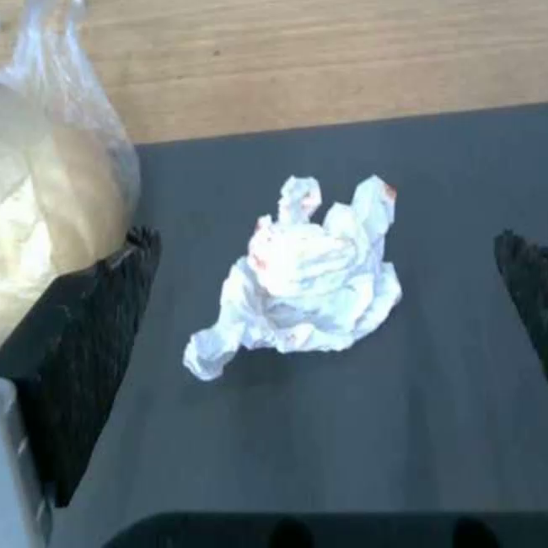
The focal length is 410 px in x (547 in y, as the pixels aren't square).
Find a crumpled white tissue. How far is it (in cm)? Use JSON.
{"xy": [308, 278], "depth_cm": 15.4}
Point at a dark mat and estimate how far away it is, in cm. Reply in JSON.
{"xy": [439, 413], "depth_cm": 15.1}
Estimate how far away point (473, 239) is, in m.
0.18
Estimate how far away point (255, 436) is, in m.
0.15
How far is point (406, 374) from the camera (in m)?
0.16
